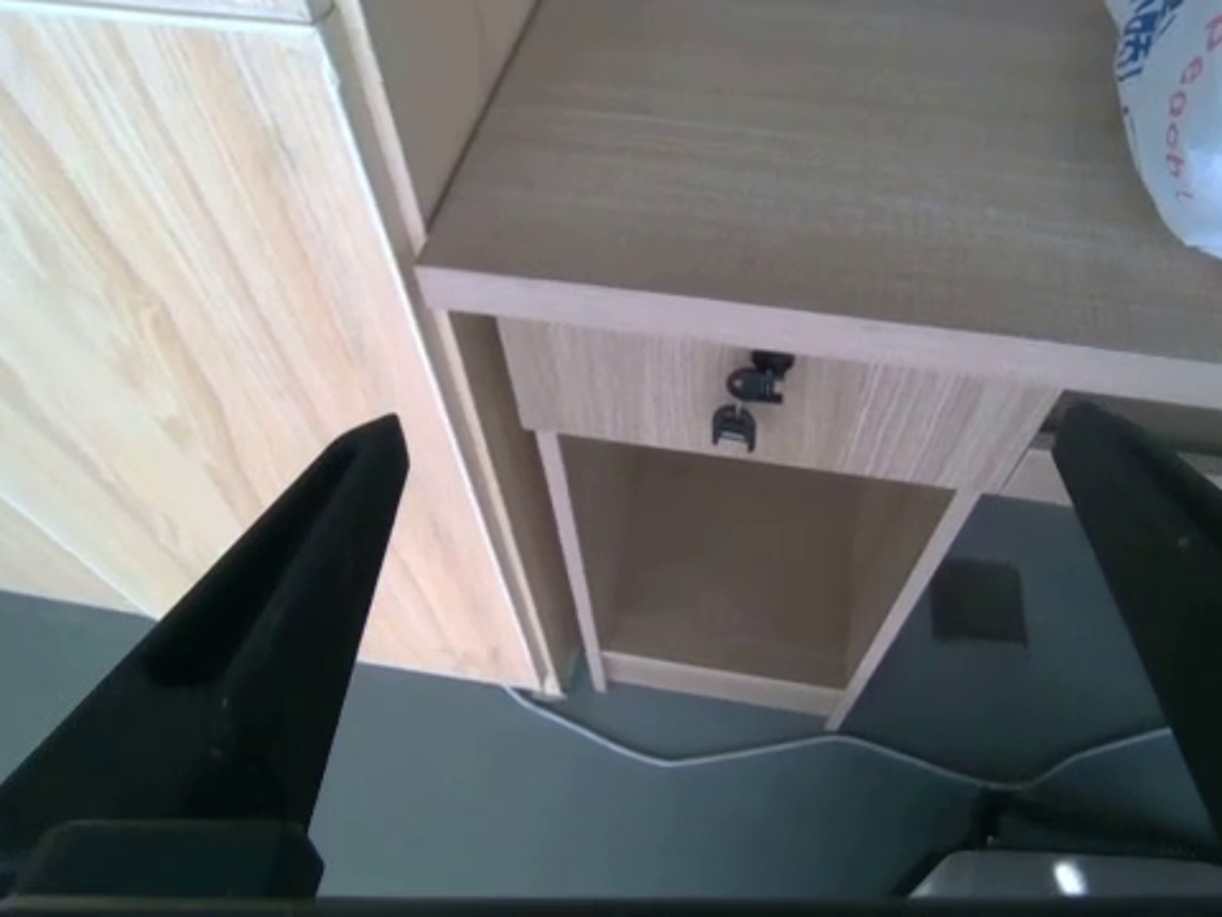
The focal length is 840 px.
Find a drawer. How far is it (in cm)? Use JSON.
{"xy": [871, 421], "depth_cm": 42.4}
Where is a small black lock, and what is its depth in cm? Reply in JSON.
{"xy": [731, 421], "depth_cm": 41.4}
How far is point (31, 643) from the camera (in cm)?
98.9
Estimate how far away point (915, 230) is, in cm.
38.2
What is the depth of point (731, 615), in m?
0.849
